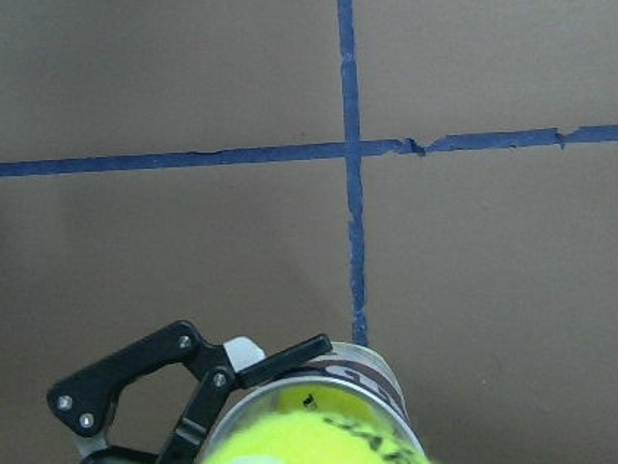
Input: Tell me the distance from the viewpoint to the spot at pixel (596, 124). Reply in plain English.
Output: Relative to the camera, the spot at pixel (596, 124) sits at a depth of 0.427 m.
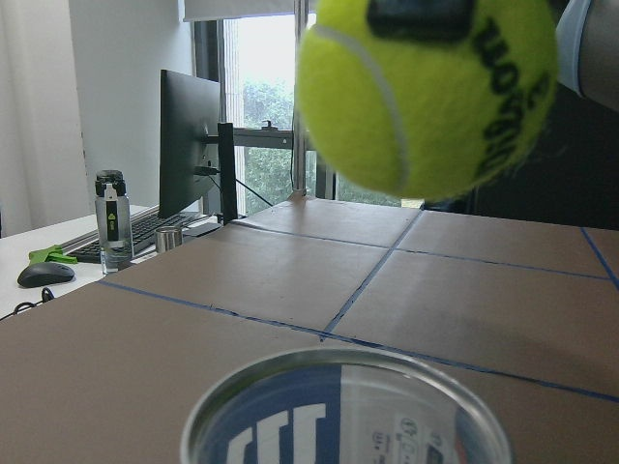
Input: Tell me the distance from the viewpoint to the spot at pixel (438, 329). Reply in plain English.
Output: Relative to the camera, the spot at pixel (438, 329) sits at a depth of 0.600 m.
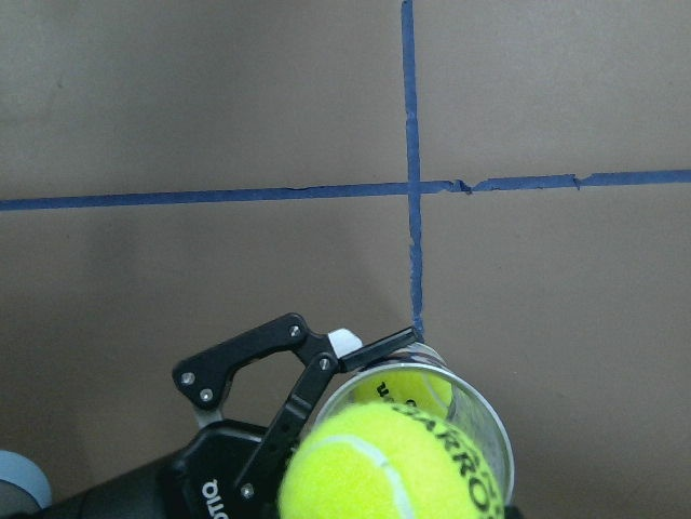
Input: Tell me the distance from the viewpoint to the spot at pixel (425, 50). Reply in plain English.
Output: Relative to the camera, the spot at pixel (425, 50) sits at a depth of 0.419 m.
